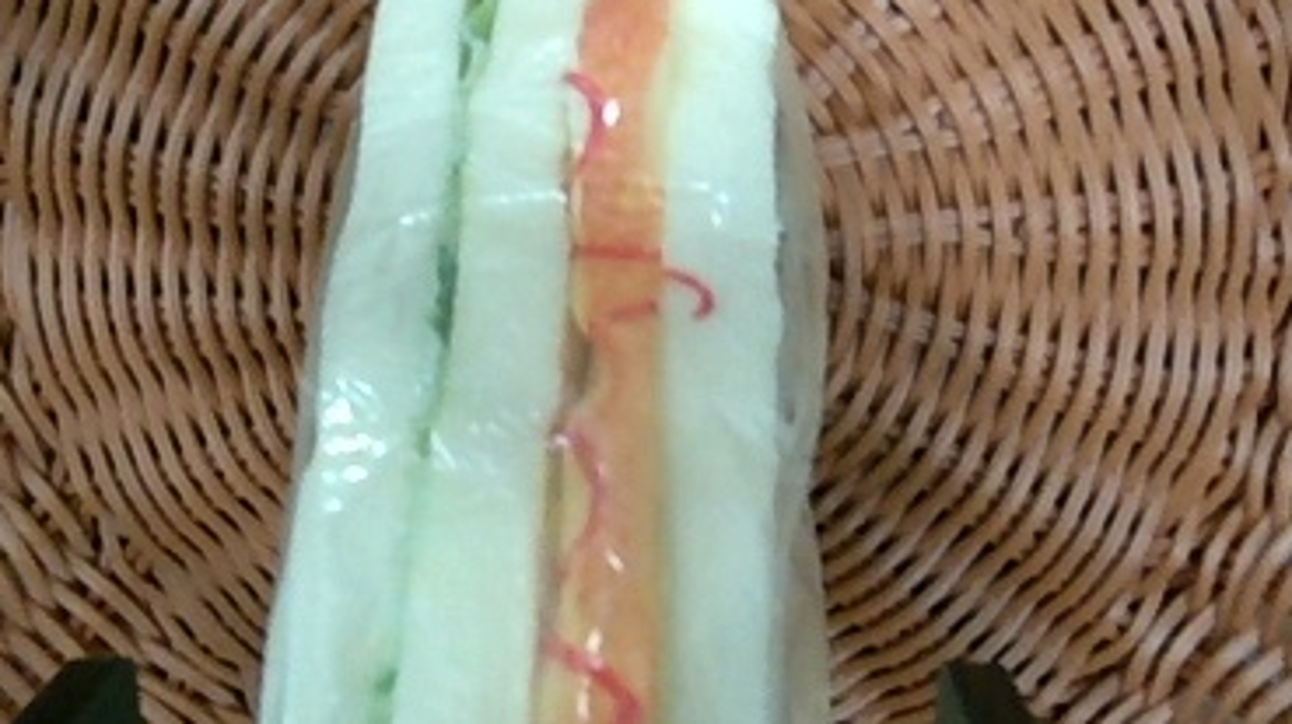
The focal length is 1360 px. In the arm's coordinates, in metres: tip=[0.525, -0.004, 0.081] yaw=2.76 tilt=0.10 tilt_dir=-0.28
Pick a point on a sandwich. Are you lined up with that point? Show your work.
Sandwich: pixel (551, 403)
Where the gripper would land: (549, 683)
Error right in the picture ≈ 0.005 m
Error up in the picture ≈ 0.042 m
Picture right, in the arm's axes = (cos(yaw), sin(yaw)) = (cos(2.76), sin(2.76)) = (-0.928, 0.372)
Picture up, in the arm's axes = (-sin(yaw), cos(yaw)) = (-0.372, -0.928)
Move = error right × picture right + error up × picture up = 0.005 × (-0.928, 0.372) + 0.042 × (-0.372, -0.928) = (-0.020, -0.037) m
Goal = tip + move = (0.525, -0.004) + (-0.020, -0.037) = (0.505, -0.041) m
Distance to move = √((-0.020)² + (-0.037)²) = 0.042 m
Lined up (within 0.02 m)? 0.042 ≥ 0.02, so no
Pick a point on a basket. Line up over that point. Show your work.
Basket: pixel (1272, 92)
Where the gripper would land: (549, 683)
Error right in the picture ≈ 0.103 m
Error up in the picture ≈ 0.066 m
Picture right, in the arm's axes = (cos(yaw), sin(yaw)) = (cos(2.76), sin(2.76)) = (-0.928, 0.372)
Picture up, in the arm's axes = (-sin(yaw), cos(yaw)) = (-0.372, -0.928)
Move = error right × picture right + error up × picture up = 0.103 × (-0.928, 0.372) + 0.066 × (-0.372, -0.928) = (-0.120, -0.023) m
Goal = tip + move = (0.525, -0.004) + (-0.120, -0.023) = (0.405, -0.027) m
Distance to move = √((-0.120)² + (-0.023)²) = 0.122 m
Already lined up (within 0.02 m)? 0.122 ≥ 0.02, so no
